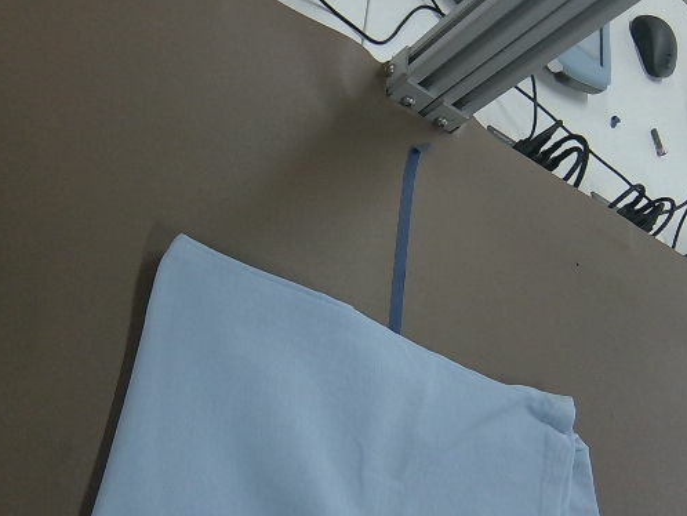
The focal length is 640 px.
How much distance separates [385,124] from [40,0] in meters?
0.232

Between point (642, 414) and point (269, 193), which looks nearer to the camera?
point (269, 193)

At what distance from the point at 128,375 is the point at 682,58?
1.146 metres

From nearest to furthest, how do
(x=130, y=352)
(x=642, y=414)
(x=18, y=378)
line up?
(x=18, y=378), (x=130, y=352), (x=642, y=414)

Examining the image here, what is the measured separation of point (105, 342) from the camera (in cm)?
29.8

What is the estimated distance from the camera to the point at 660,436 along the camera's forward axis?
21.39 inches

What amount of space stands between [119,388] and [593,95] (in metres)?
0.798

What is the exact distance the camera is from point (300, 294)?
14.67 inches

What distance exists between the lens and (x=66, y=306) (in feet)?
0.962

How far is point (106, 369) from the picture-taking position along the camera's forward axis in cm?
29.4

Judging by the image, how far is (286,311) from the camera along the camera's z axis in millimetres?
363

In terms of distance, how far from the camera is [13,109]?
0.310 m

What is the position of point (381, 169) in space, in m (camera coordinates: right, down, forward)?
(0.026, -0.061, 0.449)

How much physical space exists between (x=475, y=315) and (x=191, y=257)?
215 mm

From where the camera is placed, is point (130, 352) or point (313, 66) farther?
point (313, 66)

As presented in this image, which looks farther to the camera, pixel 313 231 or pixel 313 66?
pixel 313 66

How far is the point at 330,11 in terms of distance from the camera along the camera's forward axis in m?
0.637

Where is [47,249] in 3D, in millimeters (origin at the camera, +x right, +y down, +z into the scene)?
(-139, -4, 297)

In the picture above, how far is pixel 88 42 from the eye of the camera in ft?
1.138

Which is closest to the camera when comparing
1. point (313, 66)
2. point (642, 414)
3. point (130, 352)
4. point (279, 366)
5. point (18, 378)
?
point (18, 378)

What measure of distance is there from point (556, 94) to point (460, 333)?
507mm

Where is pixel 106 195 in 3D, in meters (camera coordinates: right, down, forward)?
(-0.120, -0.032, 0.323)

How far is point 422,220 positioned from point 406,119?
79 mm
